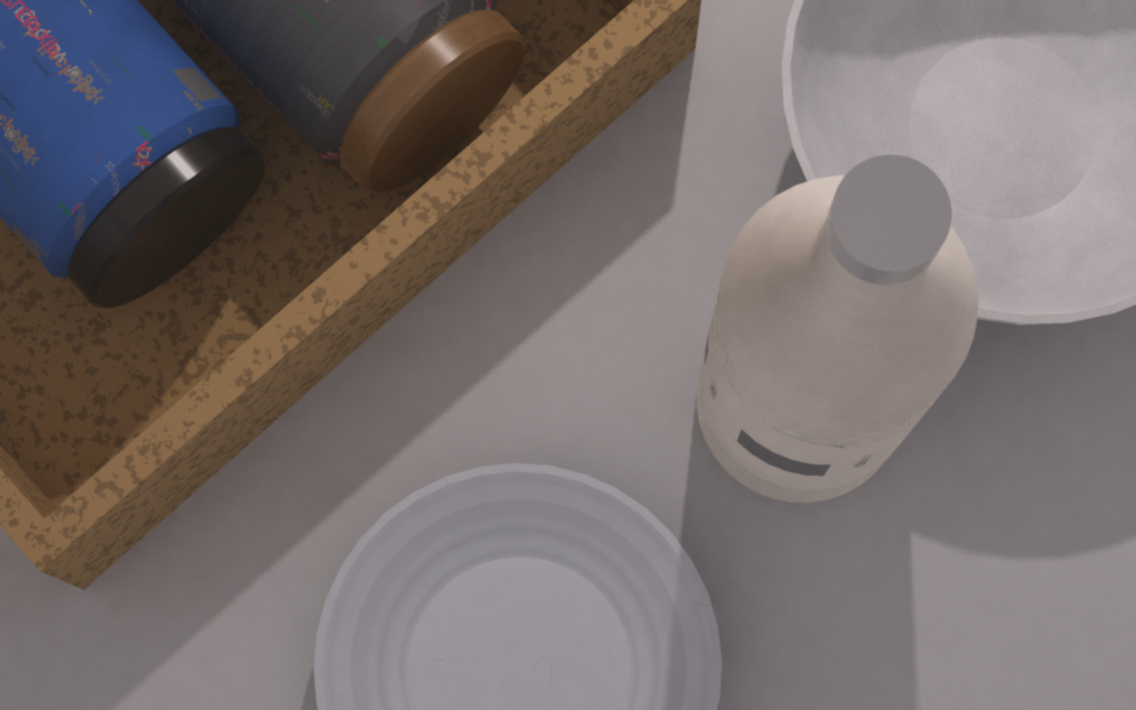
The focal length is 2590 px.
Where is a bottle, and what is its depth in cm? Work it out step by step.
Position in the image: (835, 329)
Edge pixels: (733, 242), (931, 404)
Span in pixels = √((931 − 733)² + (404 − 242)²) = 256 px
True span ≈ 7.4 cm
Depth = focal length × true span ÷ span in pixels = 2590 × 7.4 ÷ 256 = 74.9 cm
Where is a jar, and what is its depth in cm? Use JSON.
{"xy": [114, 146], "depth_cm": 87.0}
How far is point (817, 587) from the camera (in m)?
0.932
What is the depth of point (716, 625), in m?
0.908
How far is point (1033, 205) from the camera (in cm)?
95.1
